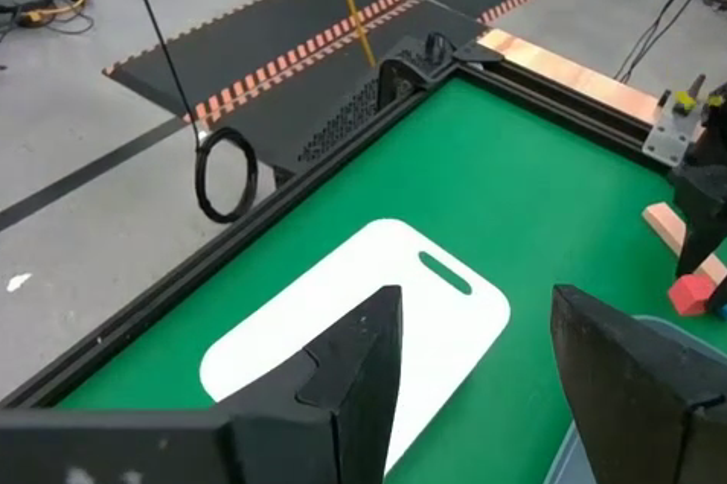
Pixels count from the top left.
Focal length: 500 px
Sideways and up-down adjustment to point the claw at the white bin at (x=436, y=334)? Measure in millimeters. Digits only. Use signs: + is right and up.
-7, -185
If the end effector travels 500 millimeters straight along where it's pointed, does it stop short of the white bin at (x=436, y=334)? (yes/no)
no
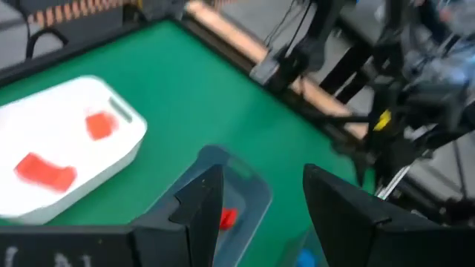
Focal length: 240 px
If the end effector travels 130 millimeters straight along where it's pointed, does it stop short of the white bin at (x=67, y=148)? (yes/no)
yes
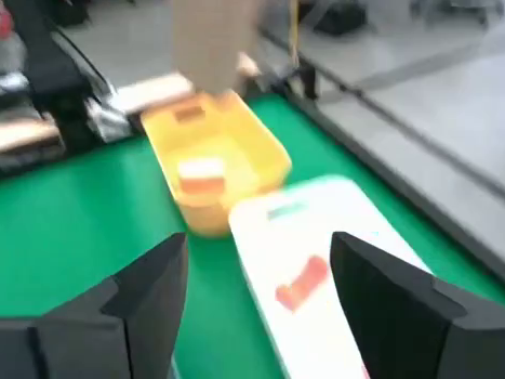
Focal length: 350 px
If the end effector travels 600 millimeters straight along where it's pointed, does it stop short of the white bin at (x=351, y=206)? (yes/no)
no
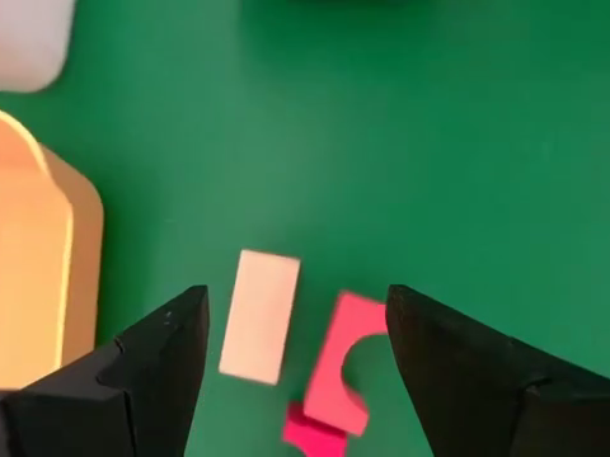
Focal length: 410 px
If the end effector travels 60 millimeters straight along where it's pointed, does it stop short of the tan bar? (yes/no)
yes
